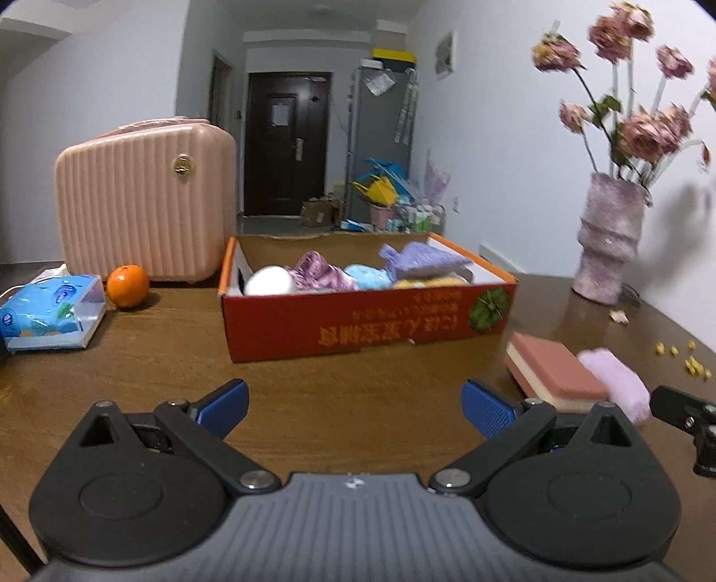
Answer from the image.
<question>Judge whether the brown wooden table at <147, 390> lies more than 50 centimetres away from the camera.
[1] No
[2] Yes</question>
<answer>[1]</answer>
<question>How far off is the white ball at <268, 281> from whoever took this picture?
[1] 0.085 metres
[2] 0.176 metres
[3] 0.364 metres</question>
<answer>[3]</answer>
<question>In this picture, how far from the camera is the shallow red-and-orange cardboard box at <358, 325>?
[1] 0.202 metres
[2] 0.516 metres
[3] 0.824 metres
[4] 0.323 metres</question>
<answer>[4]</answer>
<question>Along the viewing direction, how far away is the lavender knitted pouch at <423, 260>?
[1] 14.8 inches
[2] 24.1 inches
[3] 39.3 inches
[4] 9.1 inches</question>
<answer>[1]</answer>
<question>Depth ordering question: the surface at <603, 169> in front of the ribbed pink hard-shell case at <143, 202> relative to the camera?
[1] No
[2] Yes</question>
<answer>[1]</answer>
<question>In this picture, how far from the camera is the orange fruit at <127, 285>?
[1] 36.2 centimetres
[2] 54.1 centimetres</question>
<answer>[1]</answer>
